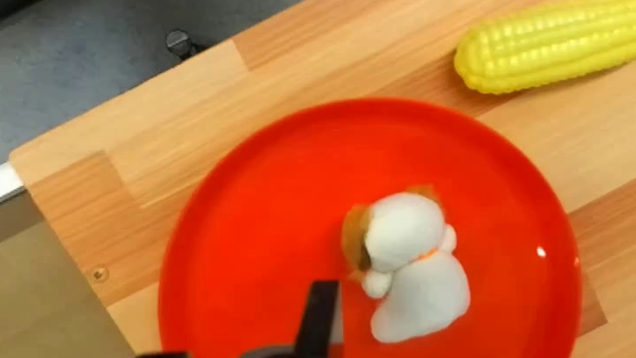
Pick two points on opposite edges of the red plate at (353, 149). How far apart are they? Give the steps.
Actual size ≈ 17.7 cm
Edge pixels: (181, 216), (579, 304)
Size in the image = √((579 − 181)² + (304 − 216)²) = 408 px
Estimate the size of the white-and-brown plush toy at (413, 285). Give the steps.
Actual size ≈ 5.9 cm
Edge pixels: (384, 198), (429, 332)
Size in the image = √((429 − 384)² + (332 − 198)²) = 141 px
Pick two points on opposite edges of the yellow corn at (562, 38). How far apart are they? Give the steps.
Actual size ≈ 3.1 cm
Edge pixels: (554, 4), (572, 77)
Size in the image = √((572 − 554)² + (77 − 4)²) = 75 px
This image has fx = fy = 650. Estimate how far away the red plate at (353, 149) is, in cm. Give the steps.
Depth = focal length × actual size / size in the image = 650 × 17.7 / 408 = 28.2 cm
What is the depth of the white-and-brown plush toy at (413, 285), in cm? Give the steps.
Depth = focal length × actual size / size in the image = 650 × 5.9 / 141 = 27.2 cm
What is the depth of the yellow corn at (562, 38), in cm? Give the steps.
Depth = focal length × actual size / size in the image = 650 × 3.1 / 75 = 26.9 cm
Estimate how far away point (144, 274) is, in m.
0.29
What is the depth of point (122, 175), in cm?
28.1
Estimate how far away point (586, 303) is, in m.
0.31
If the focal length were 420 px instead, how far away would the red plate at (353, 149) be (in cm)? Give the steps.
Depth = focal length × actual size / size in the image = 420 × 17.7 / 408 = 18.2 cm
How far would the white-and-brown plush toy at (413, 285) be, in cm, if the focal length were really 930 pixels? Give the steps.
Depth = focal length × actual size / size in the image = 930 × 5.9 / 141 = 38.9 cm
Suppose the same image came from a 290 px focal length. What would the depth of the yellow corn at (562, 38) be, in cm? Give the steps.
Depth = focal length × actual size / size in the image = 290 × 3.1 / 75 = 12.0 cm
